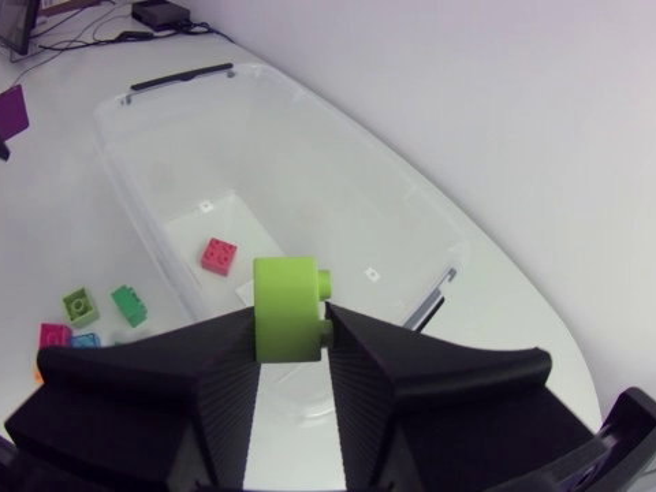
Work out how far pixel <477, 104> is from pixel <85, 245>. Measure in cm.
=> 61.2
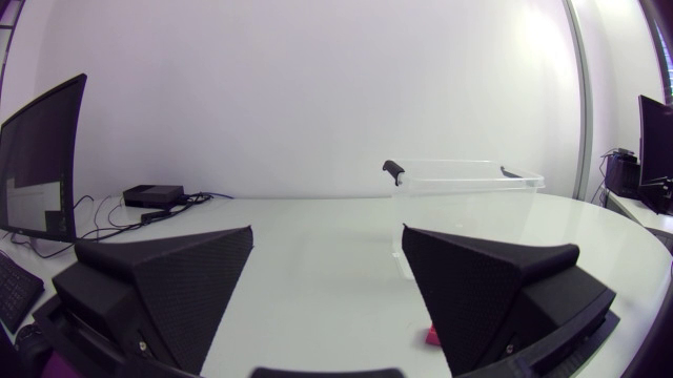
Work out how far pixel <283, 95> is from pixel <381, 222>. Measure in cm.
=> 49.6
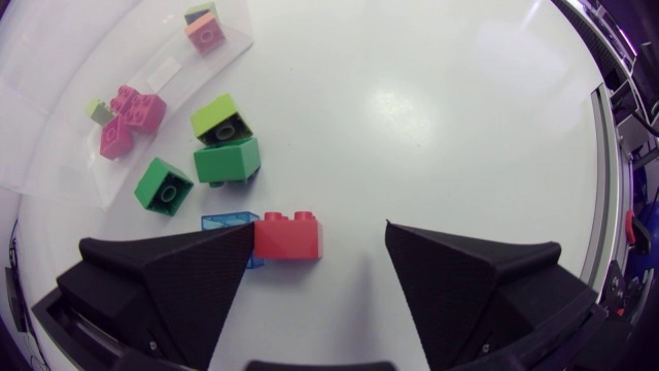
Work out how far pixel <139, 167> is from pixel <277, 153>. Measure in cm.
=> 13.4
